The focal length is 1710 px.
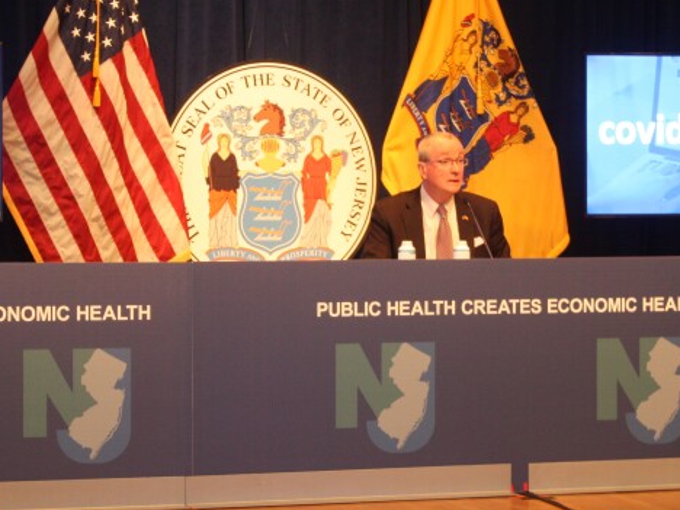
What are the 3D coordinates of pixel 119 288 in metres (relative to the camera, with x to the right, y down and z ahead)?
(-0.77, 0.12, 6.04)

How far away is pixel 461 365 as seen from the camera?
20.3 ft

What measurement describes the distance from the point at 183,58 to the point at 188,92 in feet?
0.52

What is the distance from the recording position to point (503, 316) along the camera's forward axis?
6241 millimetres

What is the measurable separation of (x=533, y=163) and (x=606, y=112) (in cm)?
45

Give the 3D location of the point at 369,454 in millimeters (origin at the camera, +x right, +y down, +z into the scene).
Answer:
(108, 717, 6164)

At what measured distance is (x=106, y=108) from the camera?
7385 mm

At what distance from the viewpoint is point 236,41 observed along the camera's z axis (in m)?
8.19

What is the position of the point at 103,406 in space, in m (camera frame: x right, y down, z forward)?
(-0.82, 0.53, 6.01)

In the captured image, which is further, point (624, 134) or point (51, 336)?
point (624, 134)

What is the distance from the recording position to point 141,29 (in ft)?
24.7

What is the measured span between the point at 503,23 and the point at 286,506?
3118mm

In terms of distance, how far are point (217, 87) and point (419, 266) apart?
185 centimetres

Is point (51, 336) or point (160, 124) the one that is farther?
point (160, 124)

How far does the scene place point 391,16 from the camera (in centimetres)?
841

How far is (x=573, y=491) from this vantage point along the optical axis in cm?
630

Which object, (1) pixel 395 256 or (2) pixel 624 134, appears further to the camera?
(2) pixel 624 134

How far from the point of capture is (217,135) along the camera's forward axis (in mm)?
7668

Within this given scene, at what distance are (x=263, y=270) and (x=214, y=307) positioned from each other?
0.22 m

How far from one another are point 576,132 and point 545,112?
0.65 ft

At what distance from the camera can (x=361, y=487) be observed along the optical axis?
6175 mm
